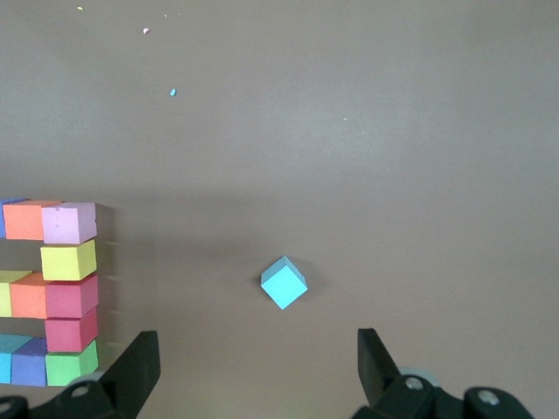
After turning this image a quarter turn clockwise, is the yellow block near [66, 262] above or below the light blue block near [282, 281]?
above
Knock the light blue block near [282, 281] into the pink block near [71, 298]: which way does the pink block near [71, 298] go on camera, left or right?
left
